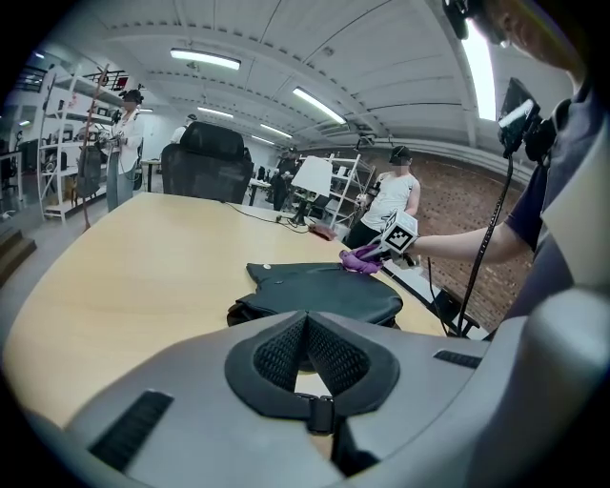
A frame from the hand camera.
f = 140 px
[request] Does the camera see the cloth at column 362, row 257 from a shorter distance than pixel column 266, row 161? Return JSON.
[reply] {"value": true}
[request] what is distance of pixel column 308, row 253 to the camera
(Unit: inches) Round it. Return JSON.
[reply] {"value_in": 20}
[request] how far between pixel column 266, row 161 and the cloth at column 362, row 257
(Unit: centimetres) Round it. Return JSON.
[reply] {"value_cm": 537}
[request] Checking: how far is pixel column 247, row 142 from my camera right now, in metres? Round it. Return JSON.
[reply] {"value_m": 4.30}
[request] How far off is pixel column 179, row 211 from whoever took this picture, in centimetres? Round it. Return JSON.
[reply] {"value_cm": 44}
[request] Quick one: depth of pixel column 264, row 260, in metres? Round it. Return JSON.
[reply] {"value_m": 0.37}
